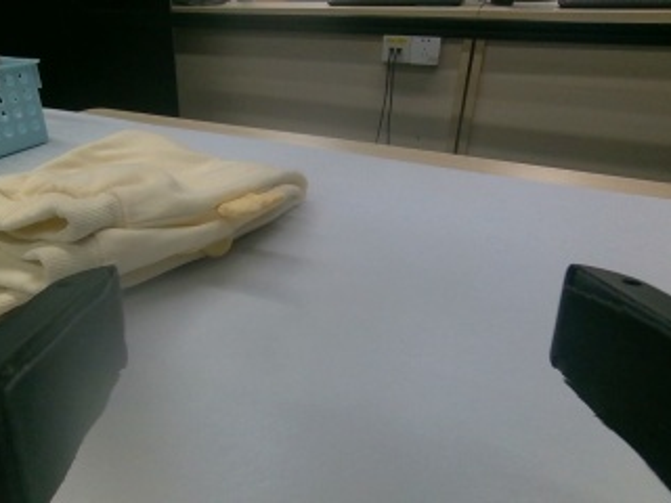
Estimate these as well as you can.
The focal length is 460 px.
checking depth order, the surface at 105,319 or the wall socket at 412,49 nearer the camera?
The surface at 105,319
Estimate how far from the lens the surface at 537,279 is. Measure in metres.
About 0.267 m
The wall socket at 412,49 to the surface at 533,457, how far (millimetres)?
About 1395 mm
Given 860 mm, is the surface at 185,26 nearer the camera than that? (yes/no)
No
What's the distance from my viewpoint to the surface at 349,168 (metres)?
About 0.411 m
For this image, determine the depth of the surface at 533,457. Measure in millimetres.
About 169 mm
